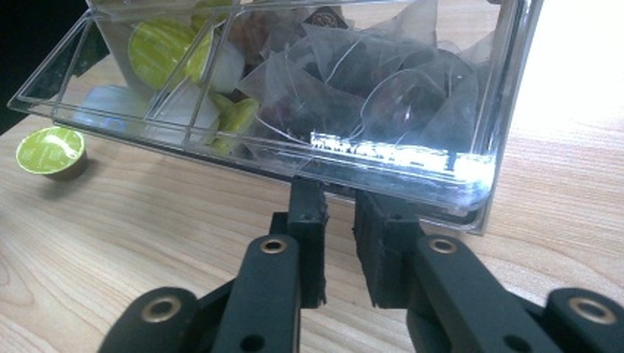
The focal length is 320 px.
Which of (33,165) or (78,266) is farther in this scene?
(33,165)

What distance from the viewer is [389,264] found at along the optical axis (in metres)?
0.077

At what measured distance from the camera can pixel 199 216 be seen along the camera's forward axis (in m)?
0.228

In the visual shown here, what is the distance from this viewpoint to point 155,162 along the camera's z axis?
284 mm

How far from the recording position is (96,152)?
32.2cm

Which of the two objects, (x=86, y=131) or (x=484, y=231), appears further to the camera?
(x=86, y=131)

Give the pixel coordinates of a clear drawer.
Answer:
(295, 103)

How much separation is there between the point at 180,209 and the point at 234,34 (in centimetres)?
13.0

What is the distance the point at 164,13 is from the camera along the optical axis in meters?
0.226

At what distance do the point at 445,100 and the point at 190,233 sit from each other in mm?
181

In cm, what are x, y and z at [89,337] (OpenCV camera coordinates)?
(-13.1, 9.5, 18.7)

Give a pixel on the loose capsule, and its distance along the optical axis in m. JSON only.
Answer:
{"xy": [50, 152], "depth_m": 0.279}

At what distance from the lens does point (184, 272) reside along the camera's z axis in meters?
0.200

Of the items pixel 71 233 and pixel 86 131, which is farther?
pixel 71 233

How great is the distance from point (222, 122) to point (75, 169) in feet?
0.601

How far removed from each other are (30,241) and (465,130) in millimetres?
325

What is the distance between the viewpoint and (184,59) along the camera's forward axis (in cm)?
22.3

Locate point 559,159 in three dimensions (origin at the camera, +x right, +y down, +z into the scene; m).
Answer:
(0.145, -0.010, 0.185)

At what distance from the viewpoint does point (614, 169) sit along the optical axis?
0.567ft
